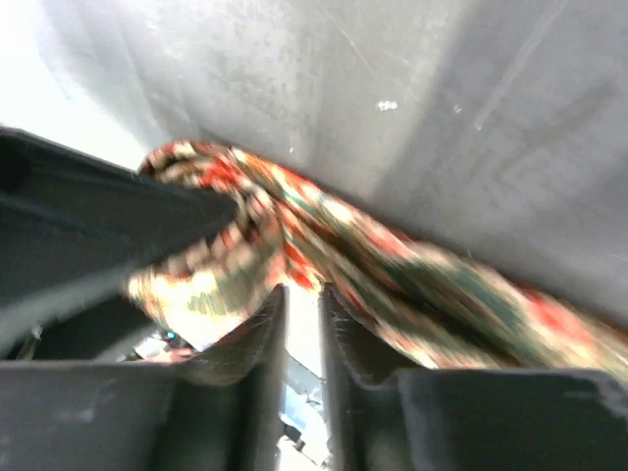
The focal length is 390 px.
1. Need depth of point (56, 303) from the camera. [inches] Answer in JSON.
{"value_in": 4.4}
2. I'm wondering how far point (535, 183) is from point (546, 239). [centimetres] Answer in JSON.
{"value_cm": 1.5}
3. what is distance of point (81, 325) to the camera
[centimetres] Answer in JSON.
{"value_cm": 16.0}
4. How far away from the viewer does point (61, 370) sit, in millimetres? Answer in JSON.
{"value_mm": 34}
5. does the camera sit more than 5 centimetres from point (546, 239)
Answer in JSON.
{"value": true}
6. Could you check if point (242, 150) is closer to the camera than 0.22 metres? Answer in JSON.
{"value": true}
